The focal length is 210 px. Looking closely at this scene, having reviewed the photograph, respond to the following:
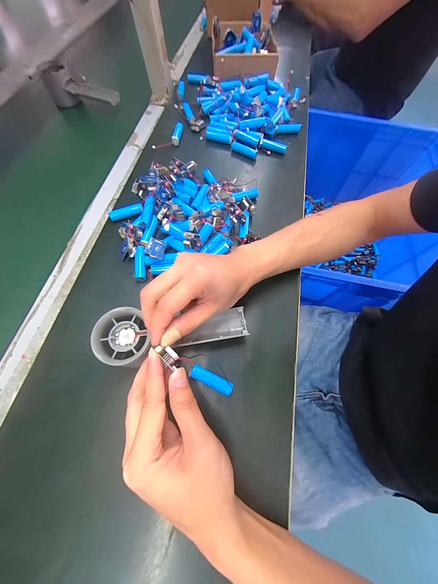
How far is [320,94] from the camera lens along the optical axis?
2.629 ft

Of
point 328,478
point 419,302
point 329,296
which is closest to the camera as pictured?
point 419,302

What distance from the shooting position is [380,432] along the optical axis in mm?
313

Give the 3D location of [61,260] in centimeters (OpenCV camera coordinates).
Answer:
(-22.3, -4.5, 29.7)

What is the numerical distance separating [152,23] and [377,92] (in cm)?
76.2

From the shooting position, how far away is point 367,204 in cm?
29.8

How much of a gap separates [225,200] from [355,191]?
2.518 feet

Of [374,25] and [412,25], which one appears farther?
[374,25]

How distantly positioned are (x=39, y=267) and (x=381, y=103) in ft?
4.495

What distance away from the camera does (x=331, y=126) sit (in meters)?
0.638

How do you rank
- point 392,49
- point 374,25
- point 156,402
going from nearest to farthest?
point 156,402, point 392,49, point 374,25

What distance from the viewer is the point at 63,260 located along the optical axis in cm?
29.9

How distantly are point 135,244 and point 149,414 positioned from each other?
0.721 feet

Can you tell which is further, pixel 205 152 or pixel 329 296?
pixel 329 296

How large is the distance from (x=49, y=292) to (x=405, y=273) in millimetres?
935

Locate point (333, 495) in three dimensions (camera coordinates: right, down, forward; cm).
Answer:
(19.4, 34.5, 35.9)

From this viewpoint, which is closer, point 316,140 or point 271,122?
point 271,122

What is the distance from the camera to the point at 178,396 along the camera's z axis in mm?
175

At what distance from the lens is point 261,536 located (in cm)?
16.2

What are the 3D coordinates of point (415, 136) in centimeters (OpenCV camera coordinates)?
(60.6, -48.1, 64.5)

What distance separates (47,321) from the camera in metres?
0.267

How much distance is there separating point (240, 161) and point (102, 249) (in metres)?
0.296

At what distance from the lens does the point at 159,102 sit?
0.444 meters
